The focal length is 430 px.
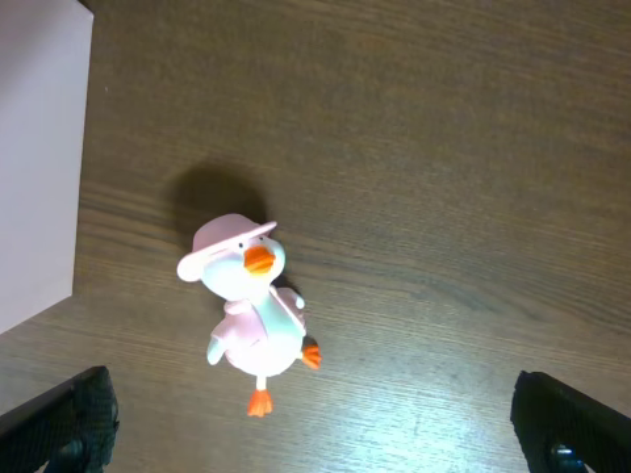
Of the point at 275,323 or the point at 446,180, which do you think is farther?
the point at 446,180

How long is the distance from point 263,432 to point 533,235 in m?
0.25

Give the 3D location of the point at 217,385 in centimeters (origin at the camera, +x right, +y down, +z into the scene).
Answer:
(-7.1, 10.8, 31.0)

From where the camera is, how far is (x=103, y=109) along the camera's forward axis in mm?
280

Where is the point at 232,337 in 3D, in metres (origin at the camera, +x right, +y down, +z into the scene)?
(-0.050, 0.060, 0.256)

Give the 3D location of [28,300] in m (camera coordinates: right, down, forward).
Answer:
(-0.154, 0.034, 0.229)

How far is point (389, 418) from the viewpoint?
32.2 centimetres

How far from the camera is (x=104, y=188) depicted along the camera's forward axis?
0.940ft

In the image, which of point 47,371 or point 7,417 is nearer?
point 7,417

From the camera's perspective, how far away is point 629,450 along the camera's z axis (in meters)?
0.06

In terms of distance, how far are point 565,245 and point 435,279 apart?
0.10 metres

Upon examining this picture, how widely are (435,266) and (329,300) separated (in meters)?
0.08

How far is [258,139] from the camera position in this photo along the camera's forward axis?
0.29 m

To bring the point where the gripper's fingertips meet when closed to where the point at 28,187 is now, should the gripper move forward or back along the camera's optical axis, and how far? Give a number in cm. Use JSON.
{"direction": "forward", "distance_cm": 11.6}

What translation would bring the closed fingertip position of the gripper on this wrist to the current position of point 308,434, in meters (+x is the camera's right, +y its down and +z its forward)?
(-0.006, 0.114, 0.225)

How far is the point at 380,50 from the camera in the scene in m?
0.29

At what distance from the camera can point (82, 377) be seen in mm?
84

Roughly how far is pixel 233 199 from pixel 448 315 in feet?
0.58

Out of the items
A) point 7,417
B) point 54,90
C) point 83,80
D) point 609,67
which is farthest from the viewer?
point 609,67

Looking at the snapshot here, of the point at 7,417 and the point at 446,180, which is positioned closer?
the point at 7,417

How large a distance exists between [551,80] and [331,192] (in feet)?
0.57

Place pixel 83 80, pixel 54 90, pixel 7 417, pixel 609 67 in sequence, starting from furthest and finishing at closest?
pixel 609 67 → pixel 83 80 → pixel 54 90 → pixel 7 417

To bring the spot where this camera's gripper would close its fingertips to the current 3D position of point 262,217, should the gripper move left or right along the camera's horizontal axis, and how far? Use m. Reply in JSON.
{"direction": "left", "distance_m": 0.037}

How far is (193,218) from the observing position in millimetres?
293

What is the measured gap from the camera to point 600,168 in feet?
1.01

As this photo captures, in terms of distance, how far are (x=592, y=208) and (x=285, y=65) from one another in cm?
24.5

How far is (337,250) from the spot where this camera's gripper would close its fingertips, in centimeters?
21.0
